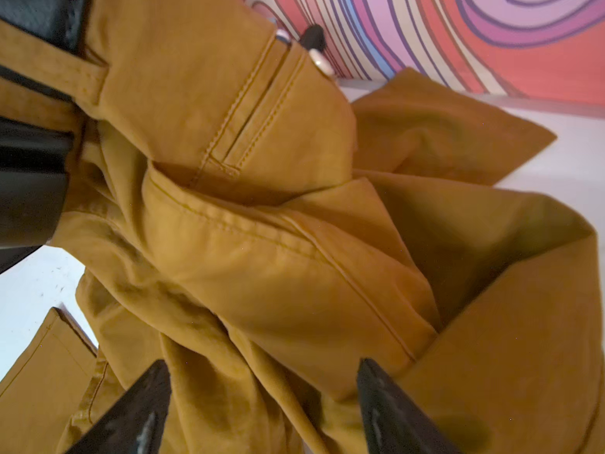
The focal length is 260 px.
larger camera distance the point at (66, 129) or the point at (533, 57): The point at (533, 57).
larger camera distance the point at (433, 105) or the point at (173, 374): The point at (433, 105).
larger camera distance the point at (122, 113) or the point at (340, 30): The point at (340, 30).
